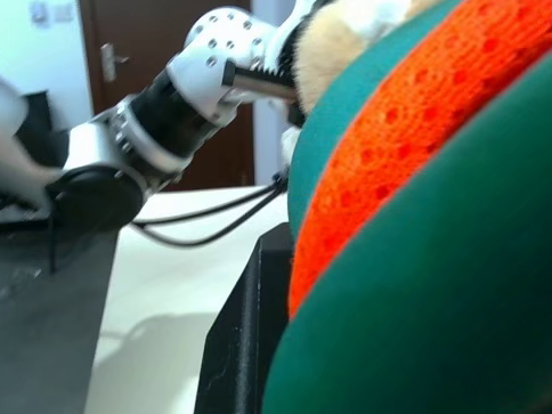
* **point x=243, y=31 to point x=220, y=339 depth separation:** 8.7 inches
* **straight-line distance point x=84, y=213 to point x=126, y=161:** 1.8 inches
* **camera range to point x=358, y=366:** 2.1 inches
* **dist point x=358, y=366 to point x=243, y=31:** 10.7 inches
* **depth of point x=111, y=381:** 13.6 inches
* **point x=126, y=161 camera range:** 12.5 inches
